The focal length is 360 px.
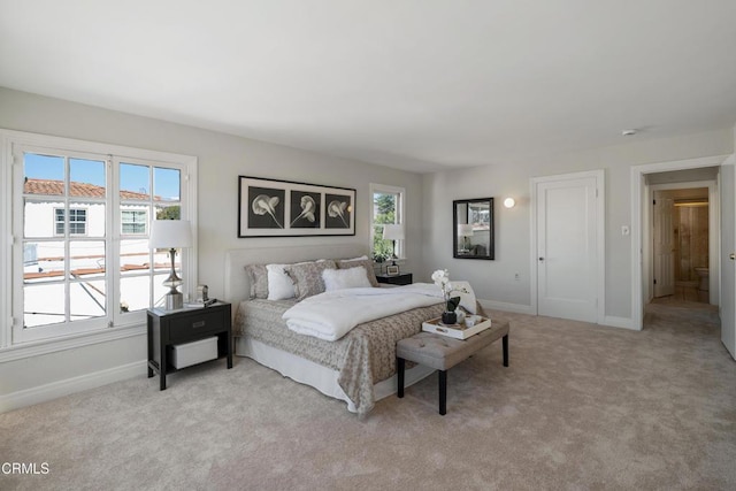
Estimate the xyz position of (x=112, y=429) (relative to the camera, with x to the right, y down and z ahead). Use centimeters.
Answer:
(-172, 124, 240)

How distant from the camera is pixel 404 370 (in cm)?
286

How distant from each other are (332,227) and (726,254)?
4.57m

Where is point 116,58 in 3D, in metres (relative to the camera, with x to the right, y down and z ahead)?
(-1.62, -1.21, 2.30)

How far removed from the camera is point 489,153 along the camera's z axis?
16.6 ft

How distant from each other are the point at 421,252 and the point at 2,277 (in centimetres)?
558

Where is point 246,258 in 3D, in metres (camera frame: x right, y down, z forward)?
(-1.39, 0.15, 4.09)

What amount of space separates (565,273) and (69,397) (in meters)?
5.81

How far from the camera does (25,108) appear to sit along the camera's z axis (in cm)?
280

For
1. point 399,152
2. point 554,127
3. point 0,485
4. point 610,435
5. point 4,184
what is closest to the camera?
point 0,485

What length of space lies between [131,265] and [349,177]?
3.06m

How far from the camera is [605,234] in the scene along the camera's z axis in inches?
189

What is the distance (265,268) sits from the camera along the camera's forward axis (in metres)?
4.08

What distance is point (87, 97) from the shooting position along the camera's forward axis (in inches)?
115

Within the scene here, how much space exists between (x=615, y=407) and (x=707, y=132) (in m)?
3.54

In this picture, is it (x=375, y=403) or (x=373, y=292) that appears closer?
(x=375, y=403)

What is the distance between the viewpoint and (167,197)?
3.56m

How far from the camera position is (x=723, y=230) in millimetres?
3881

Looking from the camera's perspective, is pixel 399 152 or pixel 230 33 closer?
pixel 230 33

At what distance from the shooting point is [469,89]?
2828mm

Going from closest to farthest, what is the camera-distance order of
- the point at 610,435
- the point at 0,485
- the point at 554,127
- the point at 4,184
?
the point at 0,485 → the point at 610,435 → the point at 4,184 → the point at 554,127

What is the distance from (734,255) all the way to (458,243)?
136 inches
